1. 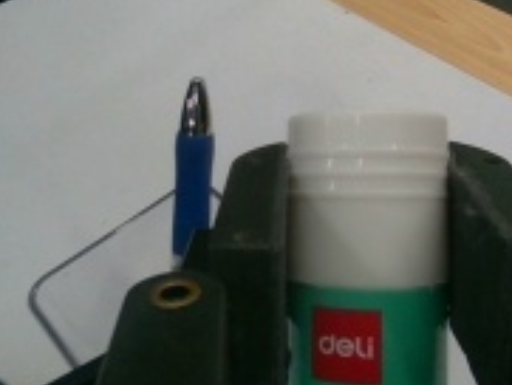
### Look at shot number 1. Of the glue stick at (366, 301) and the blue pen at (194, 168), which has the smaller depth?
the glue stick

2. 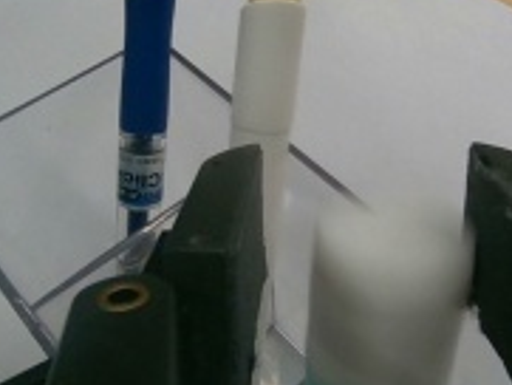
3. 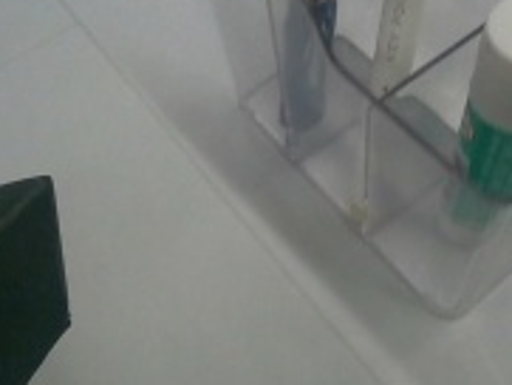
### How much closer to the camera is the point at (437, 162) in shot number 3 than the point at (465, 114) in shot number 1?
205mm

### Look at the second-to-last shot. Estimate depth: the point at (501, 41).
297mm

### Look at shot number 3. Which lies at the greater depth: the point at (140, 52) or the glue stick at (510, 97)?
the point at (140, 52)

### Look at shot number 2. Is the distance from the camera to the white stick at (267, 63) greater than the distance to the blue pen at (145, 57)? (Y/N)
N

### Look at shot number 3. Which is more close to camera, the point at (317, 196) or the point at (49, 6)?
the point at (317, 196)

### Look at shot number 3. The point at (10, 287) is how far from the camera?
80mm

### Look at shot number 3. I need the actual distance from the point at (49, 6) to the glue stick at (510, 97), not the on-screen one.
241mm

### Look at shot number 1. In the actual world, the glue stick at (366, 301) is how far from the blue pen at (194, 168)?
103mm

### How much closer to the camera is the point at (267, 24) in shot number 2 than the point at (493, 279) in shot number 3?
82mm

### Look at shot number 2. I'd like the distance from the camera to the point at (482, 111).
270mm

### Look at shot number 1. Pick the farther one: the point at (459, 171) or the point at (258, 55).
the point at (258, 55)

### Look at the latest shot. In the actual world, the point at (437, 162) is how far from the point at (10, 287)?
95mm

